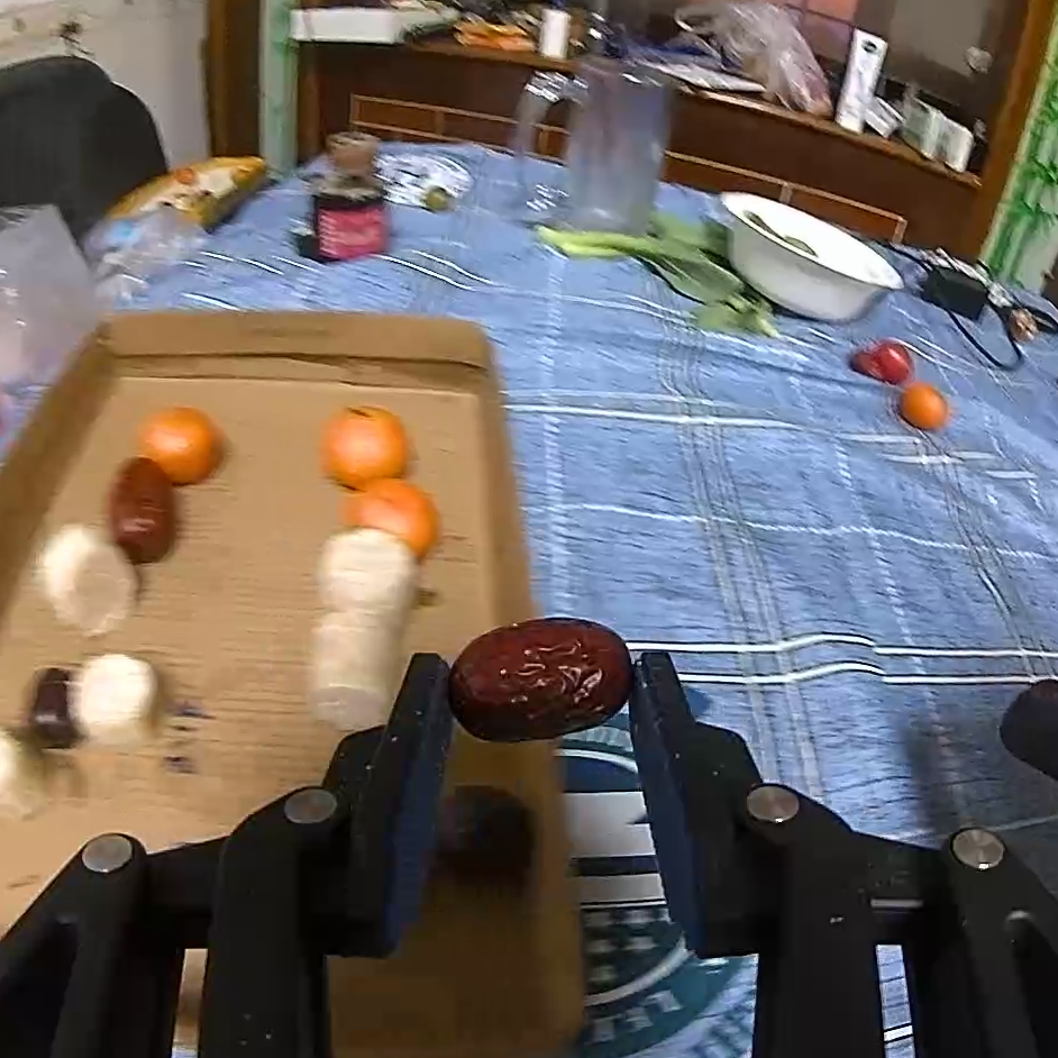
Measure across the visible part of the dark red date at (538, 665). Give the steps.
True size ≈ 2.2 cm
Edges: (534, 619), (546, 742)
Size in the image = sqrt((546 - 534)^2 + (742 - 619)^2) = 124 px
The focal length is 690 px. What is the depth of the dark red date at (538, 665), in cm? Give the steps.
Depth = focal length * true size / size in the image = 690 * 2.2 / 124 = 12.2 cm
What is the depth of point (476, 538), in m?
0.28
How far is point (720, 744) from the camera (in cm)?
9.2
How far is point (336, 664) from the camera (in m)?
0.19
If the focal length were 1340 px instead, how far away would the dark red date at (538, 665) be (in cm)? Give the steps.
Depth = focal length * true size / size in the image = 1340 * 2.2 / 124 = 23.8 cm
